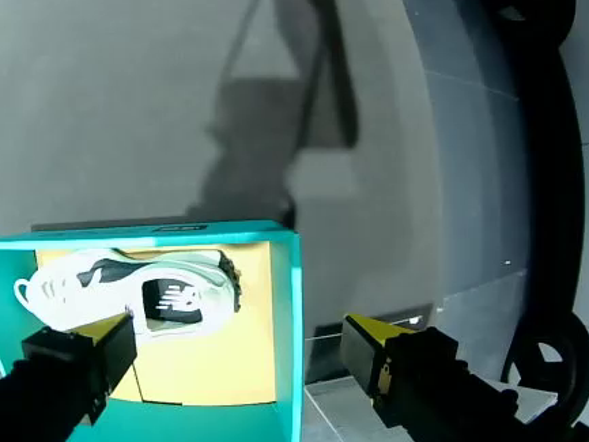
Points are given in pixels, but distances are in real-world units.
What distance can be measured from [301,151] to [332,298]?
8.21 inches

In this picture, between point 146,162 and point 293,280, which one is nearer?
point 293,280

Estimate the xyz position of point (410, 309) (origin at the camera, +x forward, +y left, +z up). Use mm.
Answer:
(433, -194, -143)

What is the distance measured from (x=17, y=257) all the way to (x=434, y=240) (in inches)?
24.94

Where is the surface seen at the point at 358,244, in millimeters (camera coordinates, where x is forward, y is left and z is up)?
(403, -91, -33)

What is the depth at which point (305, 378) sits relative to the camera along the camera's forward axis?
0.401m

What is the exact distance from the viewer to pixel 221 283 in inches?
11.02

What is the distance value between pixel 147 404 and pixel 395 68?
0.665m

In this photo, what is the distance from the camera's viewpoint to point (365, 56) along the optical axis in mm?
391

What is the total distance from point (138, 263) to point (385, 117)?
0.393 m

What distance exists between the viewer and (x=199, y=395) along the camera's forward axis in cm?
36.1

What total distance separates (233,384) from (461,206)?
3.253ft

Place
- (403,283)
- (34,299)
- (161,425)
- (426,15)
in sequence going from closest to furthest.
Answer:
(34,299) → (161,425) → (403,283) → (426,15)

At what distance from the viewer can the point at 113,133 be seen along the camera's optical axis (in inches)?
12.65

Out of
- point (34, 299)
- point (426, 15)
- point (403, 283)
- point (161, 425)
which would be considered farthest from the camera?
point (426, 15)

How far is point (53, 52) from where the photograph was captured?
0.281m

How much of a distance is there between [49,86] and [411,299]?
67.4 centimetres

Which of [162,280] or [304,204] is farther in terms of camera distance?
[304,204]

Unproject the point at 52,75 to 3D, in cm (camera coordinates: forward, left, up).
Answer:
(28.7, 36.9, 23.2)

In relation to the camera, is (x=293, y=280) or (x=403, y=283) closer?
(x=293, y=280)

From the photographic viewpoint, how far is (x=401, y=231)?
419mm

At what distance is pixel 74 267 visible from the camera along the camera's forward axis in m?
0.265

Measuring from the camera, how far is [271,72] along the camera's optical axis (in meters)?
0.362
